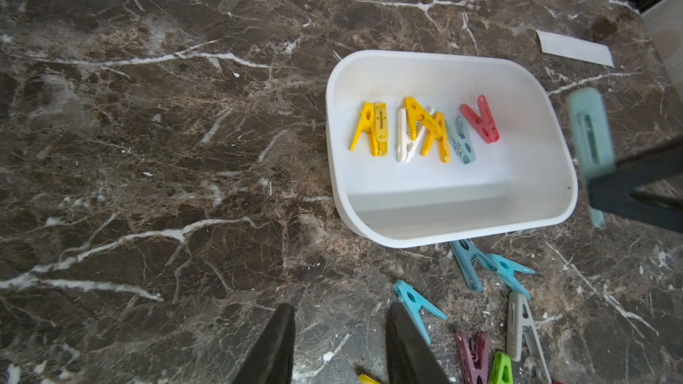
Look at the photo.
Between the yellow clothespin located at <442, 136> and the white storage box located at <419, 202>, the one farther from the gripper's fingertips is the yellow clothespin.
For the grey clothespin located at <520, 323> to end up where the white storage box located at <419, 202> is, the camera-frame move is 3.6 in left, 4.3 in up and 0.9 in forward.
